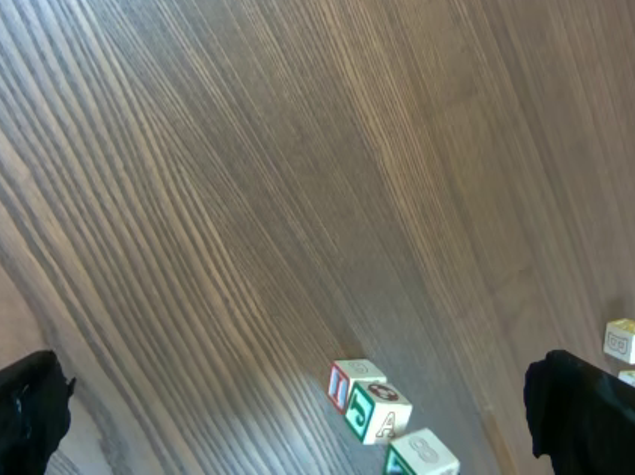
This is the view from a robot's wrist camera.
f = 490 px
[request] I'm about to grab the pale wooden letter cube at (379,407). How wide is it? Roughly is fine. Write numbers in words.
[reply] Thirty-nine millimetres.
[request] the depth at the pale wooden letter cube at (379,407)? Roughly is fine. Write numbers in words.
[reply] Three hundred eleven millimetres.
